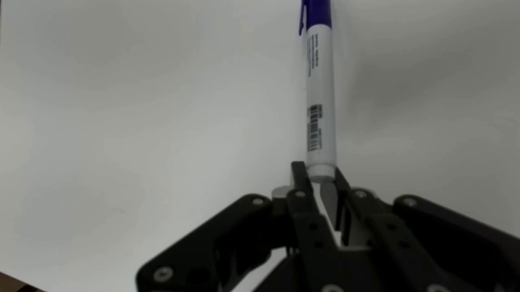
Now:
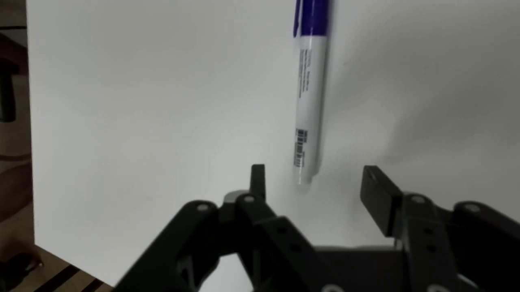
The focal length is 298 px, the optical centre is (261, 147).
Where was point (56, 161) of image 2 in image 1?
[20, 176]
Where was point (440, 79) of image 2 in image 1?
[378, 106]
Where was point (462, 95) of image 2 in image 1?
[395, 119]
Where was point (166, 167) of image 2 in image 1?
[139, 181]
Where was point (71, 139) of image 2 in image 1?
[39, 154]
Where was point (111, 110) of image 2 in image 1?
[85, 126]
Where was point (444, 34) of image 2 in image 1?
[380, 71]
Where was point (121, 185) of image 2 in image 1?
[90, 199]
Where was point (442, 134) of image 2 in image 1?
[381, 150]
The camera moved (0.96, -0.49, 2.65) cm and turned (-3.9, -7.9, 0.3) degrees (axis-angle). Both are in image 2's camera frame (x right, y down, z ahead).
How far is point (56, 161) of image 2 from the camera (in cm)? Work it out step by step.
Same point in image 1: (20, 176)
Lens distortion: small
Without the rotation = (20, 176) rotated by (3.9, 7.9, -0.3) degrees = (82, 155)
Parallax in x = 82 - 56 = 26 px
Pixels from centre = 82 - 261 = -179 px
Depth = (focal length * move right - pixels from centre * move ahead) / parallax = (298 * 0.96 - (-179) * 2.65) / 26 = (286.08 - (-474.35)) / 26 = 760.43 / 26 = 29.2 cm
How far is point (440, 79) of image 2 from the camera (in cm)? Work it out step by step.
Same point in image 1: (378, 106)
Lens distortion: small
Without the rotation = (378, 106) rotated by (3.9, 7.9, -0.3) degrees = (430, 81)
Parallax in x = 430 - 440 = -10 px
Pixels from centre = 430 - 261 = 169 px
Depth = (focal length * move right - pixels from centre * move ahead) / parallax = (298 * 0.96 - 169 * 2.65) / (-10) = (286.08 - 447.85) / (-10) = -161.77 / (-10) = 16.2 cm
